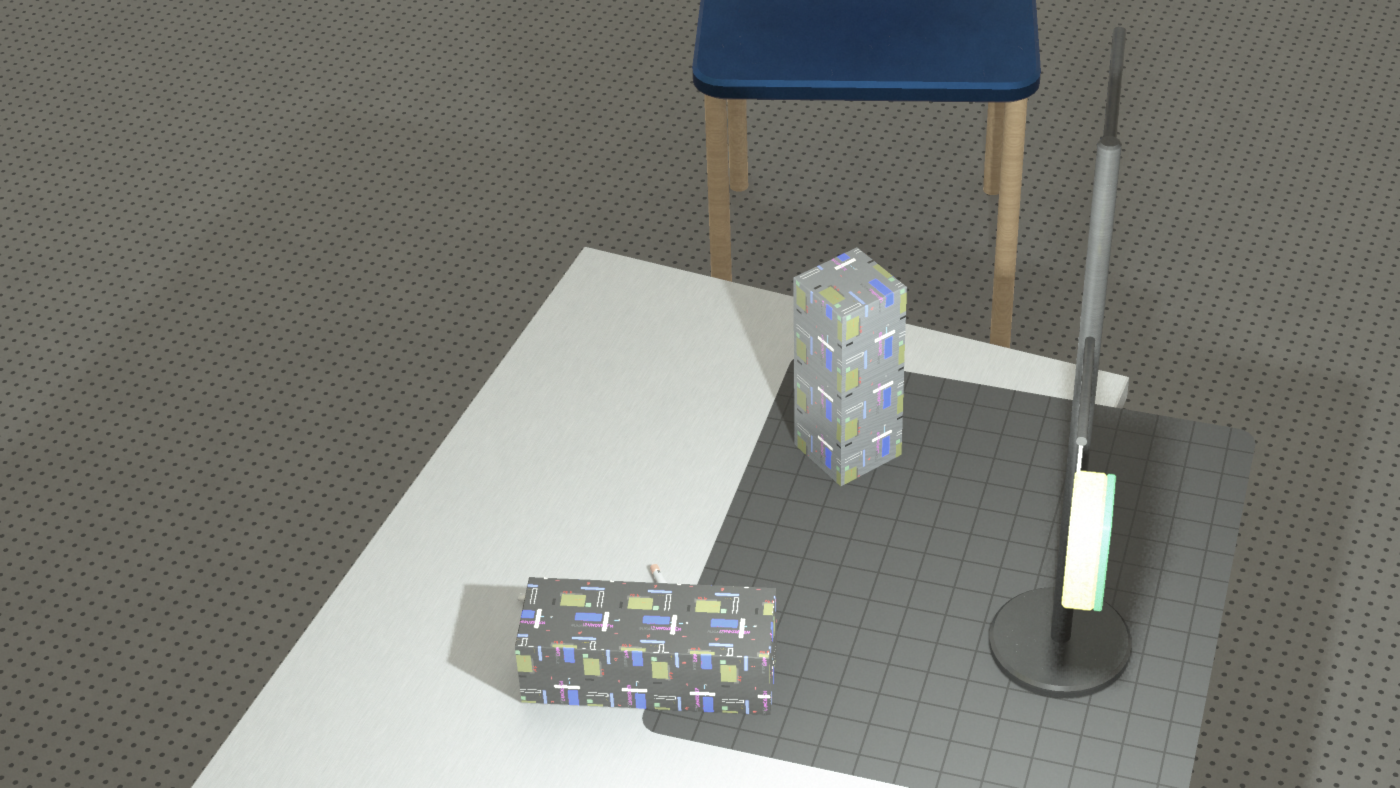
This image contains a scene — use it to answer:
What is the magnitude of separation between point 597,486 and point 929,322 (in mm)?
1271

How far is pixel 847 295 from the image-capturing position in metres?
2.04

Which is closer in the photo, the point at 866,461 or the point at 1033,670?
the point at 1033,670

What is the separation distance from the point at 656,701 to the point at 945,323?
1485 mm

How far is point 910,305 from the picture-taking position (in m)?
3.38

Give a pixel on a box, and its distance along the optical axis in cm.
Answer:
(647,645), 191.9 cm

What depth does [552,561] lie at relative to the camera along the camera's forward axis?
2091mm

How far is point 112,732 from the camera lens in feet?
9.29

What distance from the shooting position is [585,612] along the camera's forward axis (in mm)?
1948

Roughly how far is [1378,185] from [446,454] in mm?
1871

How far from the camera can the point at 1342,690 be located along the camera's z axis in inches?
110.97

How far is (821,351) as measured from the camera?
2072 mm

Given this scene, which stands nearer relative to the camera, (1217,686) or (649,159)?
(1217,686)

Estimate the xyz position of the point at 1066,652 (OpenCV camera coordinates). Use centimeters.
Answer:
(30.3, 21.4, 197.2)

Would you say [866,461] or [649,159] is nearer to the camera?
[866,461]

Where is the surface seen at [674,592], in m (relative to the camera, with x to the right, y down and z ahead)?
(-0.021, 0.163, 1.962)

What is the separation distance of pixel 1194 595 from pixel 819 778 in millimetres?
378

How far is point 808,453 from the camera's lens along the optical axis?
2175 mm
